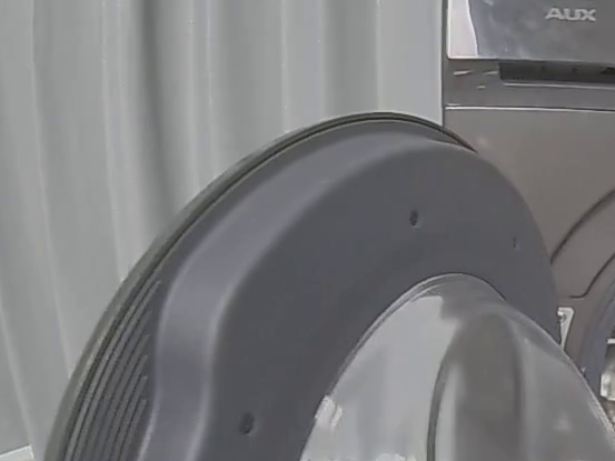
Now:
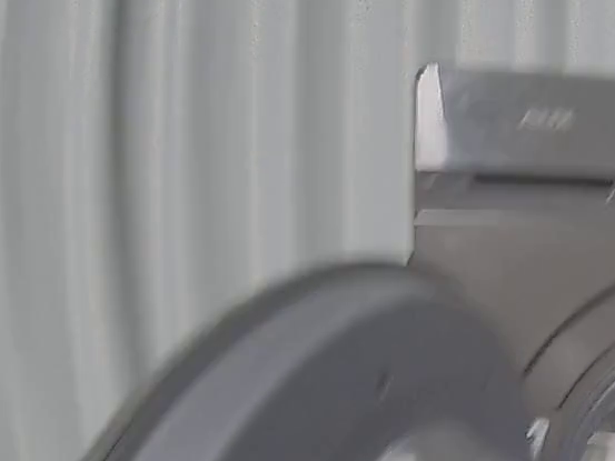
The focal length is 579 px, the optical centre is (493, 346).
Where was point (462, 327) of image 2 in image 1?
[488, 188]
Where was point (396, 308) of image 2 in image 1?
[428, 151]
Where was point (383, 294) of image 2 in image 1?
[415, 142]
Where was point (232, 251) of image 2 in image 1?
hidden
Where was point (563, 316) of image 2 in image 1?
[589, 203]
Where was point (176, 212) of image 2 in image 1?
[215, 130]
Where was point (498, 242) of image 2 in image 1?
[527, 132]
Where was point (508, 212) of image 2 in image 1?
[536, 103]
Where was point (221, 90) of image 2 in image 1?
[257, 10]
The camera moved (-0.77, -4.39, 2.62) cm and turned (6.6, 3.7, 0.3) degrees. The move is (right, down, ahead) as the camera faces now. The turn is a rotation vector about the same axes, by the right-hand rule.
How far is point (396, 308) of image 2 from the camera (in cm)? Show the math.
Same point in image 1: (428, 151)
Lens distortion: too large to triangulate
Depth ~ 25.0 cm
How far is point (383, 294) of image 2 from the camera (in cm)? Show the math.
Same point in image 1: (415, 142)
Lens distortion: too large to triangulate
Depth ~ 24.2 cm
